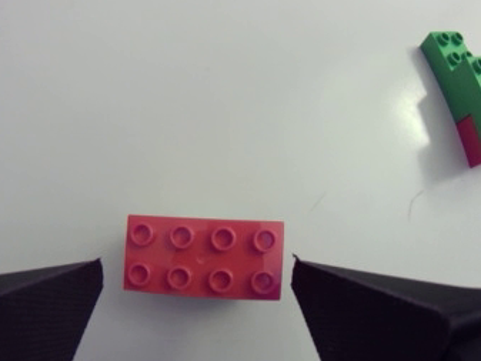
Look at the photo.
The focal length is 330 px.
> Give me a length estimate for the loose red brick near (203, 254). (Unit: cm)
6.3 centimetres
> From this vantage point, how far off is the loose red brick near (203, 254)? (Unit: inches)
4.9 inches
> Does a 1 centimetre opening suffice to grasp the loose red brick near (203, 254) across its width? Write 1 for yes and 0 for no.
0
